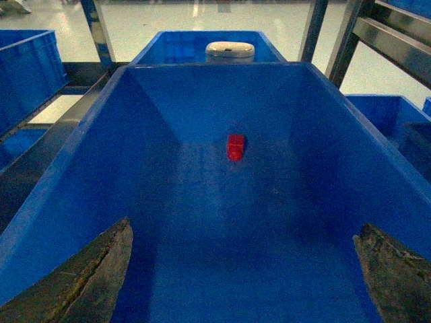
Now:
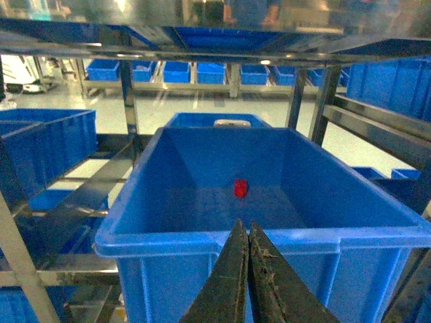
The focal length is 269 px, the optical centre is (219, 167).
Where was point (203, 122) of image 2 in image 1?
[194, 44]
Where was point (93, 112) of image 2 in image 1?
[51, 32]
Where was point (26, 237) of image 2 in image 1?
out of view
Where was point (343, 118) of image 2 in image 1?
[378, 38]
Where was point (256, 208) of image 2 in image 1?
[255, 177]
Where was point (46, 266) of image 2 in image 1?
out of view
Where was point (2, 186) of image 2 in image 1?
out of view
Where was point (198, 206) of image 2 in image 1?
[180, 175]
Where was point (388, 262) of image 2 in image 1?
out of view
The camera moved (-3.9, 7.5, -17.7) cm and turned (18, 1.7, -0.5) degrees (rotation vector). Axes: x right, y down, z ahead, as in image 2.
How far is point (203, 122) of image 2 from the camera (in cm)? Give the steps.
Same point in image 1: (194, 44)
Lens distortion: small
Corrected for the turn = (194, 44) rotated by (-18, -1.7, 0.5) degrees = (189, 136)
Disparity in x = 189 − 203 = -14 px
Pixels from centre = 189 − 219 = -30 px
Depth = (focal length × move right − pixels from centre × move ahead) / disparity = (269 × (-3.9) − (-30) × (-17.7)) / (-14) = (-1049.1 − 531) / (-14) = -1580.1 / (-14) = 112.9 cm
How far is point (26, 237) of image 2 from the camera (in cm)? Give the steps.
Same point in image 1: out of view, so can't triangulate
Estimated depth ≈ 42.3 cm
